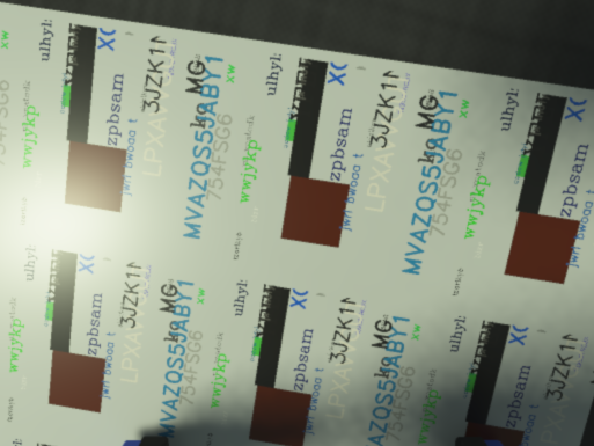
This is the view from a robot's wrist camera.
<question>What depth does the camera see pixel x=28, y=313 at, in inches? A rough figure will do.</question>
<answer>Around 6 in.</answer>
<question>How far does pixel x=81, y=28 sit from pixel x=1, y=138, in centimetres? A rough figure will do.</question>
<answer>Around 4 cm.</answer>
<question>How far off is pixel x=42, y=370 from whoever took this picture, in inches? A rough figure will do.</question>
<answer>Around 6 in.</answer>
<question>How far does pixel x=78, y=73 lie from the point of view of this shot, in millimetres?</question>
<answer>Around 134 mm.</answer>
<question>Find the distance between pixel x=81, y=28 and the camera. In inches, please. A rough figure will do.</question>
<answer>Around 5 in.</answer>
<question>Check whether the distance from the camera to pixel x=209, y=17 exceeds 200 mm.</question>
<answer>Nope.</answer>
